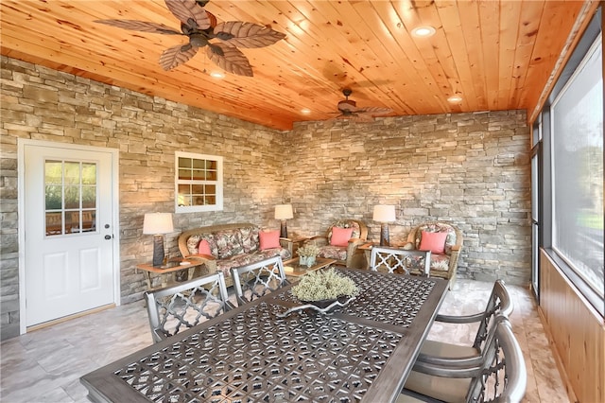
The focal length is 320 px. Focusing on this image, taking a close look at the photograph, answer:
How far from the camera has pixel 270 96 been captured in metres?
4.77

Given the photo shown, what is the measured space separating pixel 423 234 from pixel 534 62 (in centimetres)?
286

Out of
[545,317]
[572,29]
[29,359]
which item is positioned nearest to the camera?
[572,29]

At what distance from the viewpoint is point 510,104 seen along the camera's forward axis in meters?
4.82

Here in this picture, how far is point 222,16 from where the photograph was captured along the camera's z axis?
255 centimetres

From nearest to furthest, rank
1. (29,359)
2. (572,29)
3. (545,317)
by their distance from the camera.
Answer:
(572,29)
(29,359)
(545,317)

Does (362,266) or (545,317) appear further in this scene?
(362,266)

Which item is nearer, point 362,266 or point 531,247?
point 531,247

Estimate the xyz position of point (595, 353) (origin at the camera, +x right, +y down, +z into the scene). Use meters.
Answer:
(1.64, 0.85, 1.80)

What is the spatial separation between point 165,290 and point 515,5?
2.97m

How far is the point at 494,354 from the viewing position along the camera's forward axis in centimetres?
128

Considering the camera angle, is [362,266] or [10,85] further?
[362,266]

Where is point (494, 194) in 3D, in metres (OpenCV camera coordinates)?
(3.11, -0.11, 5.21)

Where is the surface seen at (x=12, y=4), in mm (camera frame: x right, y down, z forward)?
(-2184, -1486, 2430)

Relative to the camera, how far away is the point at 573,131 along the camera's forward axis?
8.53 feet

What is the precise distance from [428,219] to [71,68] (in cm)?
554

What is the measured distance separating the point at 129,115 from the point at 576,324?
5.11 metres

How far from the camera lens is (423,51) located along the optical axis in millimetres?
3084

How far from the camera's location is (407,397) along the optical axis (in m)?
1.48

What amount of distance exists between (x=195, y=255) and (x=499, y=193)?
4.81 m

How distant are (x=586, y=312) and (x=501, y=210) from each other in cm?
355

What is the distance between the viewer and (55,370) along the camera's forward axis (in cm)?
266

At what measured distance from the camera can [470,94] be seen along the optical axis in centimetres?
439
